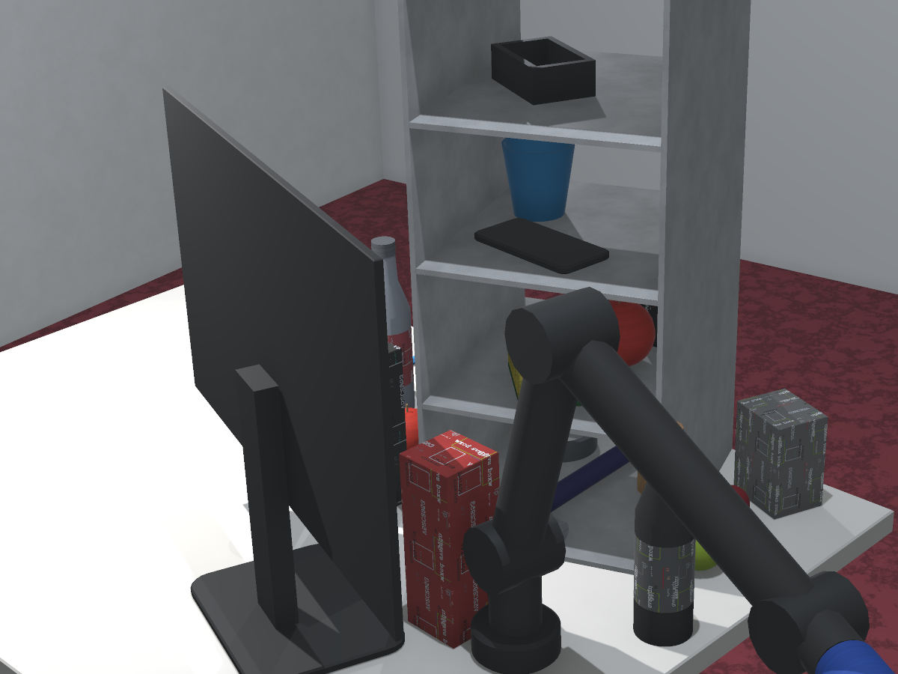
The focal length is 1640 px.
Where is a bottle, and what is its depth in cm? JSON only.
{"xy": [662, 574], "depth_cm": 160.2}
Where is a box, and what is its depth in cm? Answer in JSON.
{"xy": [438, 527], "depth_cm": 159.9}
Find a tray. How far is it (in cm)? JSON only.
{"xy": [543, 79], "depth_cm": 168.0}
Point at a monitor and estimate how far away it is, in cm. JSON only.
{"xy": [294, 407], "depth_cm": 153.9}
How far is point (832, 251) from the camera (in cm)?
475.3
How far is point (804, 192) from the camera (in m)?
4.743
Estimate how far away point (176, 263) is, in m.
5.032
